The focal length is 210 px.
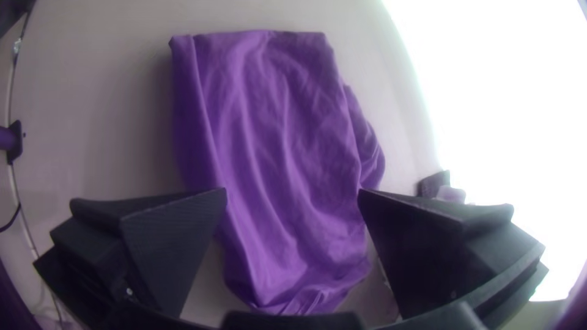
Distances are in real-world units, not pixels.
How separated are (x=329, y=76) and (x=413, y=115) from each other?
247mm

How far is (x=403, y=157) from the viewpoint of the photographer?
0.332 meters

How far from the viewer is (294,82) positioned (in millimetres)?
212

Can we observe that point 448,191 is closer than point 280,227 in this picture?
No

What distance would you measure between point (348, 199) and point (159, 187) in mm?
193

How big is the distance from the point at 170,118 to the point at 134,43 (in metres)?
0.106

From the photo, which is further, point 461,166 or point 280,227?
point 461,166

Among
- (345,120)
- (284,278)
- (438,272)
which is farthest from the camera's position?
(345,120)

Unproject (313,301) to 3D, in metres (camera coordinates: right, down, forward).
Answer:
(0.018, 0.155, 0.156)

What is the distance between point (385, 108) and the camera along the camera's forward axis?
32.5 cm

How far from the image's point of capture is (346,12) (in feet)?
1.062

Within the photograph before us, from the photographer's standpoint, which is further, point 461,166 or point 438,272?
point 461,166

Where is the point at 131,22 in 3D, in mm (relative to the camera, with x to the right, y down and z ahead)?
(-196, -141, 164)

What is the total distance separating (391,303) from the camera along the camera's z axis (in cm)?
28.9

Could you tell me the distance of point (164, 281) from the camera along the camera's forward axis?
0.047 m

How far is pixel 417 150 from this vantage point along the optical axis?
0.356 m

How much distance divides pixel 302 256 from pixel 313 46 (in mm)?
227

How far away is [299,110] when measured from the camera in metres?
0.209

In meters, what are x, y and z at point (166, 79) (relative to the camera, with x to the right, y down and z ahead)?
(-0.133, -0.064, 0.184)

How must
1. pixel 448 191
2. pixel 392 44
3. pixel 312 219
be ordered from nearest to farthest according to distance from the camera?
pixel 312 219
pixel 448 191
pixel 392 44

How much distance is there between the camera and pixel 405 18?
1.465ft

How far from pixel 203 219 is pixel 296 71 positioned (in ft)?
0.583

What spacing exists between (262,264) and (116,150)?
0.176m
